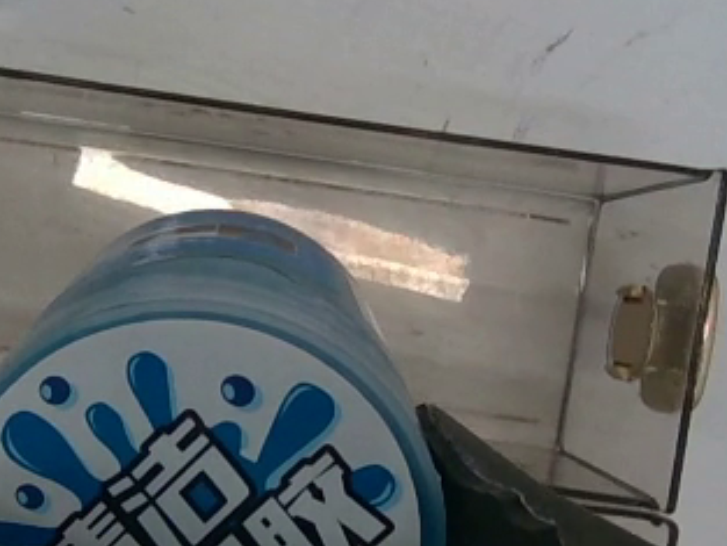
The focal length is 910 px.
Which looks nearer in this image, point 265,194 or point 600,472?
point 600,472

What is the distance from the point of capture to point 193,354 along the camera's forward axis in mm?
101

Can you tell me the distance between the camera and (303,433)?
0.104 m

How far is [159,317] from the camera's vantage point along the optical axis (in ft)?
0.329

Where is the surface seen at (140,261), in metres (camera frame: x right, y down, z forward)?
(-0.031, -0.002, 0.124)

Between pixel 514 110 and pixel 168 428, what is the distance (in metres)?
0.195

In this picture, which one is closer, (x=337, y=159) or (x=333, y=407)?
(x=333, y=407)

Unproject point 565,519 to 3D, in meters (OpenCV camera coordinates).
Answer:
(0.021, 0.026, 0.098)

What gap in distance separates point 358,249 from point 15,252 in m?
0.099

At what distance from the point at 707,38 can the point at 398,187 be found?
0.100 m

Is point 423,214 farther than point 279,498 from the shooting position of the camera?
Yes

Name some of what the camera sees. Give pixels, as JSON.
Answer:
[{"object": "clear stepped tray", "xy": [196, 196]}]

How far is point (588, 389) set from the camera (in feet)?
0.866

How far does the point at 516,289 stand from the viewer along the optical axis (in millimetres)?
274

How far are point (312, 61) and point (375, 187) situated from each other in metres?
0.040

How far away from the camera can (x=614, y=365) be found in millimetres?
246

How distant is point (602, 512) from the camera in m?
0.223

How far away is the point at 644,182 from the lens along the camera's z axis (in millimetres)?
239
